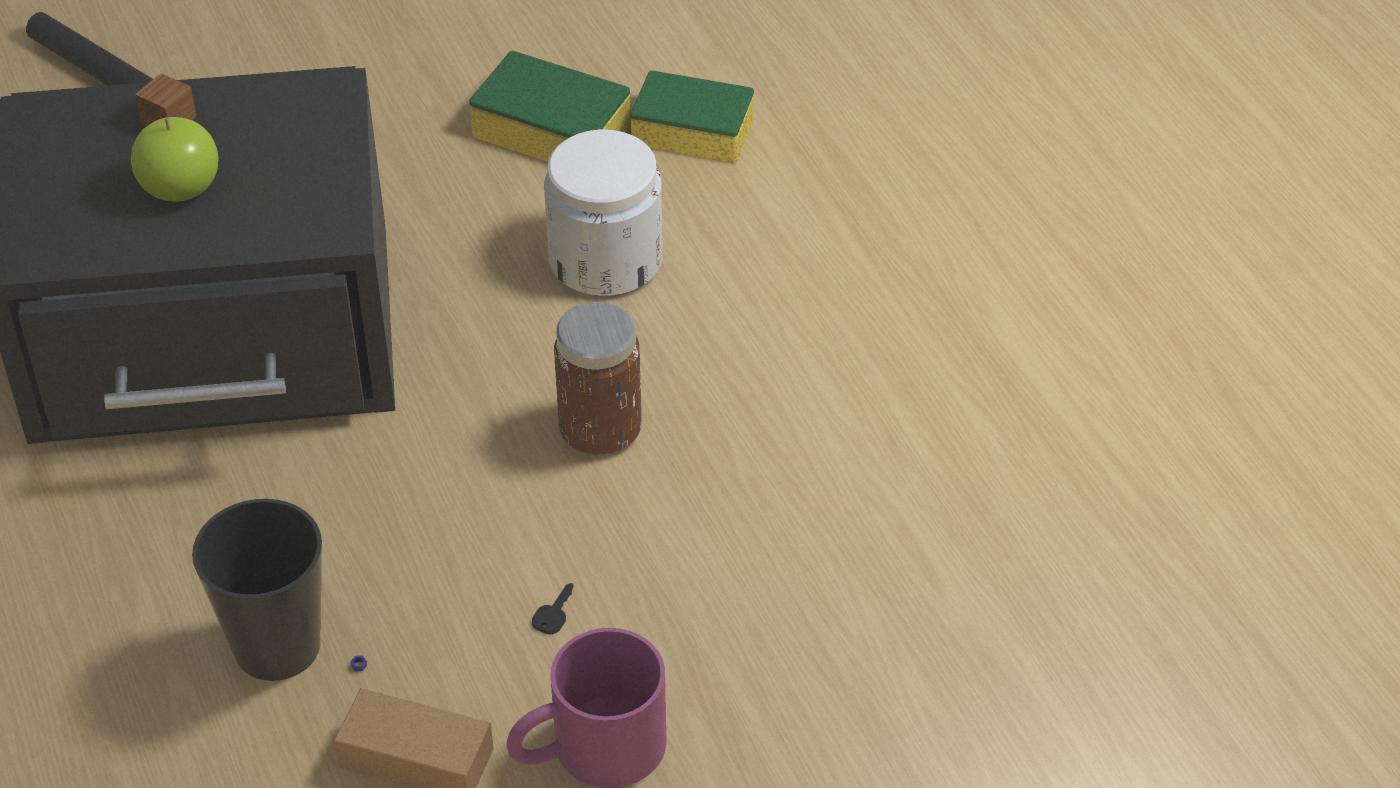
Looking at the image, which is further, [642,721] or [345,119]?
[345,119]

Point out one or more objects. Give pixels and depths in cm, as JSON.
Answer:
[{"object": "sponge", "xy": [693, 116], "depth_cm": 206.4}, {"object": "box", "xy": [412, 743], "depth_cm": 164.8}]

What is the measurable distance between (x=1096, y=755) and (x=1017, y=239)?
49.4 cm

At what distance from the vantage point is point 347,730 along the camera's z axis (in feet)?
5.432

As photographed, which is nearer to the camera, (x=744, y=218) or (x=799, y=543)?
(x=799, y=543)

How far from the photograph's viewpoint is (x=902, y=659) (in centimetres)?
173.3

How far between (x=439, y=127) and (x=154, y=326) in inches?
15.99

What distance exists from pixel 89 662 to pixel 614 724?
1.257ft

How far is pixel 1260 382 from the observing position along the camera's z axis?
6.263 feet

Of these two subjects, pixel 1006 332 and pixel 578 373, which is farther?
pixel 1006 332

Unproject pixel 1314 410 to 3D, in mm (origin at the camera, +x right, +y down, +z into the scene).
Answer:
(457, 12, 1889)

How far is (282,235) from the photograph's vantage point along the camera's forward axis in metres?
1.786

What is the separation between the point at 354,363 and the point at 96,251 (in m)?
0.198

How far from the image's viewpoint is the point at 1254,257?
200.1 centimetres

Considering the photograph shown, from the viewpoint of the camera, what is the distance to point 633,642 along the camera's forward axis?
5.437 feet

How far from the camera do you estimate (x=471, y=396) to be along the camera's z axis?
1901mm

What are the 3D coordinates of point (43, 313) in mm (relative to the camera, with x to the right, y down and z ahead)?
(-455, -56, 1760)

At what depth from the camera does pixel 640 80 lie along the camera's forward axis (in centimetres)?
215.0
